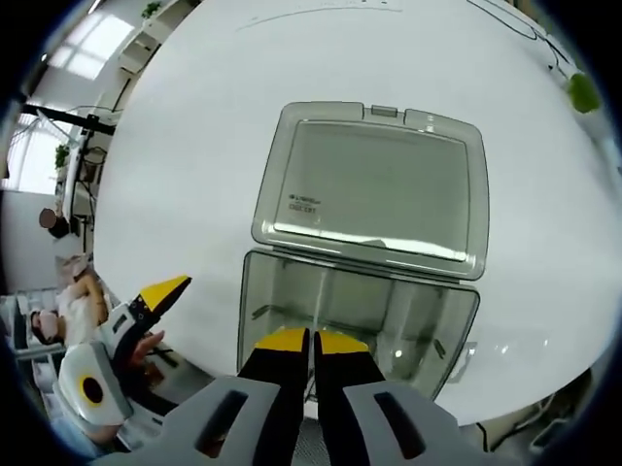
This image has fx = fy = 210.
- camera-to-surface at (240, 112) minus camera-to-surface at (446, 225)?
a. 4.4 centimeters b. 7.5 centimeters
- b. 7.5 centimeters
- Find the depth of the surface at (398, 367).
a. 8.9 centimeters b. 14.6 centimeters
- b. 14.6 centimeters
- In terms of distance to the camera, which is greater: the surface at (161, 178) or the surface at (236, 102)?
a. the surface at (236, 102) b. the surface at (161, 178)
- b. the surface at (161, 178)
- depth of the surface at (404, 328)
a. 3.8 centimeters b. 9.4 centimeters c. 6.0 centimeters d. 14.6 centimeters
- d. 14.6 centimeters
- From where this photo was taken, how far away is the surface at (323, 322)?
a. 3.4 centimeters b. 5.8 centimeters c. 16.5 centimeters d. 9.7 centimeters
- c. 16.5 centimeters
